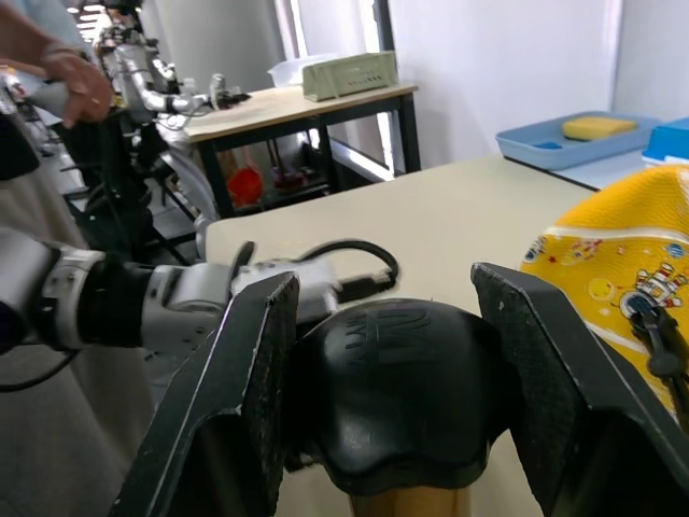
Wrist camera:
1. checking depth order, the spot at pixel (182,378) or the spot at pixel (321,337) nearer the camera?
the spot at pixel (182,378)
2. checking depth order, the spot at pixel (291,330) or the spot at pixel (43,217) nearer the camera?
the spot at pixel (291,330)
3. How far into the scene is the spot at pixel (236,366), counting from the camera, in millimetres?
about 63 mm
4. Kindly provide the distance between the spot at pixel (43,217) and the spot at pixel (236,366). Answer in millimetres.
about 711 mm
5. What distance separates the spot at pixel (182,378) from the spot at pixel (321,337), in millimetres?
about 30 mm
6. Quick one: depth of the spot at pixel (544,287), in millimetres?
about 76 mm
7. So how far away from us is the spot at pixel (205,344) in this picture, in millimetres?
about 68 mm
